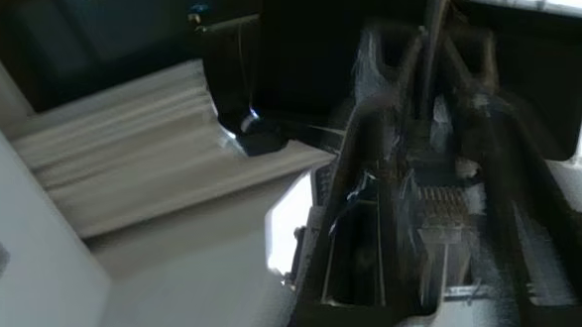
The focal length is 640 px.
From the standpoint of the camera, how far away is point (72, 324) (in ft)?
9.255

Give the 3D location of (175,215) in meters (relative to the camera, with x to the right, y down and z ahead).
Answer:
(-0.564, 0.256, 3.331)

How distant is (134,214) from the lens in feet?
10.176

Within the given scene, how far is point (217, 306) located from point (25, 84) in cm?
125.4

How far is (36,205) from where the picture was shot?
284.2 cm

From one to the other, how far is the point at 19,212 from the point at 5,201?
0.079 metres

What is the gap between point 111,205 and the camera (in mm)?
3071

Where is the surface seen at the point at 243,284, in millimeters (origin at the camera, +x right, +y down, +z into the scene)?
(-194, 511, 2800)

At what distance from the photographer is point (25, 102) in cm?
289.4

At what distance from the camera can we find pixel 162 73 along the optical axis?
282.2cm

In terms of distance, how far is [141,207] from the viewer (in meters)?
3.082

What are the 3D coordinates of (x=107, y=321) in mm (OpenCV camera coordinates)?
(-783, 681, 2946)

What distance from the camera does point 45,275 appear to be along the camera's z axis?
2.753 m

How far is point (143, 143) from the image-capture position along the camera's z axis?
2897 mm

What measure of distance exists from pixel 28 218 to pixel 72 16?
0.837 m
